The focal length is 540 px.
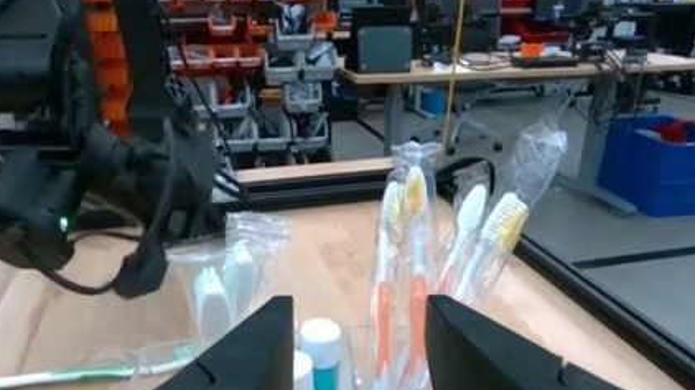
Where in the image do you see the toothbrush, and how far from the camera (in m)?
[74, 374], 0.388 m

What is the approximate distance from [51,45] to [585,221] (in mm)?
2870

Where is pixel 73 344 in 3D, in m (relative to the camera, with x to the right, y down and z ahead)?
(-0.234, 0.127, 0.430)

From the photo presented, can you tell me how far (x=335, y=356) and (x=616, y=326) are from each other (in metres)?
0.29

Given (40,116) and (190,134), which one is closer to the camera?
(40,116)

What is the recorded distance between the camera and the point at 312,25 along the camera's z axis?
7.552 feet

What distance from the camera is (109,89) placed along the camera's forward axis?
2.41 meters

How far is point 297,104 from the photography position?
7.890ft

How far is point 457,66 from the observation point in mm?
2397

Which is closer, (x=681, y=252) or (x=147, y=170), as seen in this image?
(x=147, y=170)

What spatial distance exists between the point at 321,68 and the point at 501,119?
231.5 centimetres

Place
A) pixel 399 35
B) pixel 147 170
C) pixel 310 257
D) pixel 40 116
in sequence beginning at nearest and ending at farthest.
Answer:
pixel 40 116, pixel 147 170, pixel 310 257, pixel 399 35

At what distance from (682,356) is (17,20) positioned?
0.54 meters

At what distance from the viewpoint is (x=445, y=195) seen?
76.0 centimetres

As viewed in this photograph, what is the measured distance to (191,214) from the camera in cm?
45.6

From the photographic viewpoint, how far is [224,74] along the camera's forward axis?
232.5cm

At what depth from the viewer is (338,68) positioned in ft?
7.91

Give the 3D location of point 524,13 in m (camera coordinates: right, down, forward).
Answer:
(1.416, -1.457, 4.492)
